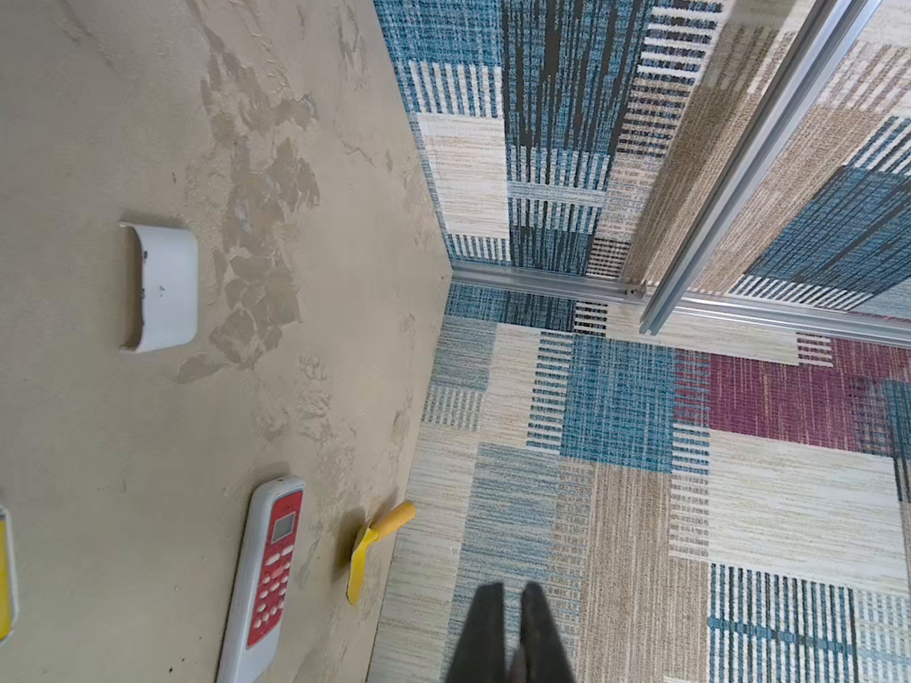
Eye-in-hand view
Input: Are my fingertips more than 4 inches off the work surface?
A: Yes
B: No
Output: A
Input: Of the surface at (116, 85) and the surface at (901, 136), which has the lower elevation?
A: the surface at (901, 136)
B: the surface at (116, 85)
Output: B
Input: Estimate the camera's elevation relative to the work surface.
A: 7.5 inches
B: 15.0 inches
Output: A
